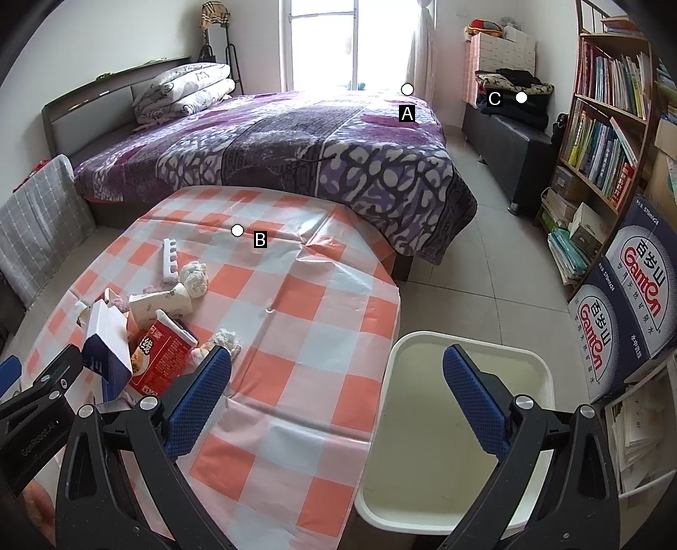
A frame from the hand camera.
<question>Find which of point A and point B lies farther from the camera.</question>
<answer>Farther: point A</answer>
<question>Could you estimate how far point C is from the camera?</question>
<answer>104.1 centimetres from the camera.</answer>
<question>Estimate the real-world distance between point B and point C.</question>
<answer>Somewhere around 178.9 centimetres.</answer>
